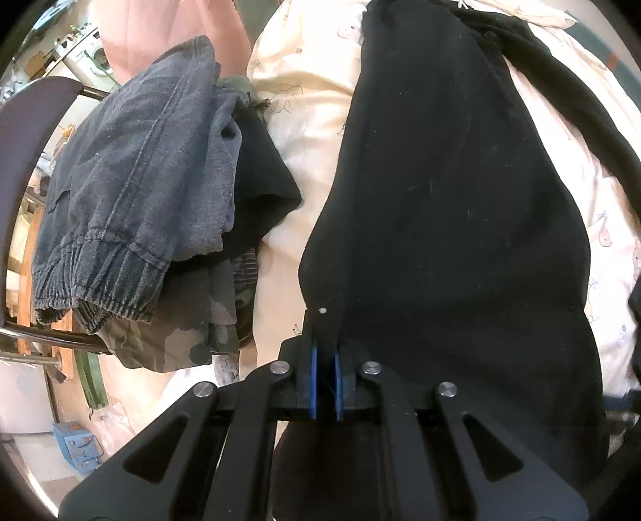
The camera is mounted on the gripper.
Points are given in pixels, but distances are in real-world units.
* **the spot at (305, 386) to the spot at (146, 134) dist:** 17.2 cm
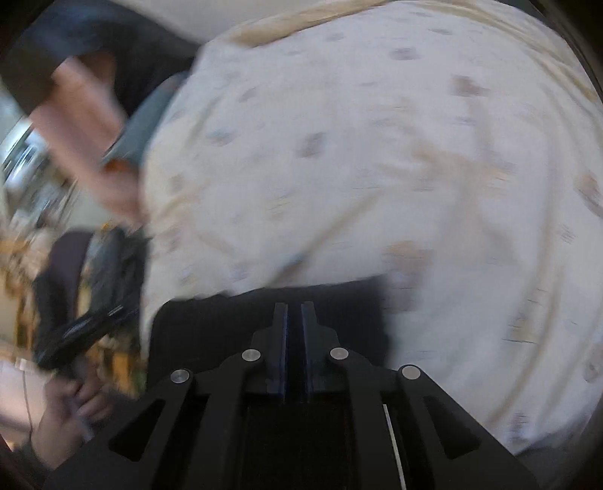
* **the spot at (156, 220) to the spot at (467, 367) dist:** 57.4 cm
